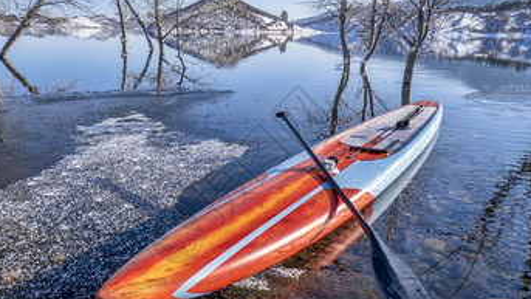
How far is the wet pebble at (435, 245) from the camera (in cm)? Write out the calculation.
Endpoints: (424, 240), (446, 248)
Actual size ≈ 28.4 cm
Size in the image = √((446 − 424)² + (248 − 240)²) = 23 px
Focal length ≈ 350 px
Depth = focal length × actual size ÷ size in the image = 350 × 28.4 ÷ 23 = 432.2 cm
